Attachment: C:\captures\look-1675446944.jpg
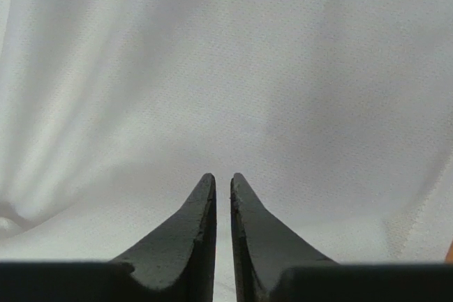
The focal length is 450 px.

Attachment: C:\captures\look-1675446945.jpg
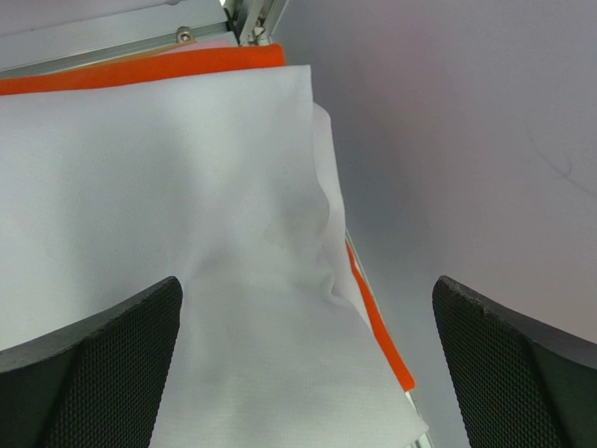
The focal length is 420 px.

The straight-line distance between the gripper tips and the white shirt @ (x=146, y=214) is 8.5 centimetres.
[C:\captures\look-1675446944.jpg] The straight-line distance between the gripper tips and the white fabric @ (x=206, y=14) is 6.7 centimetres.
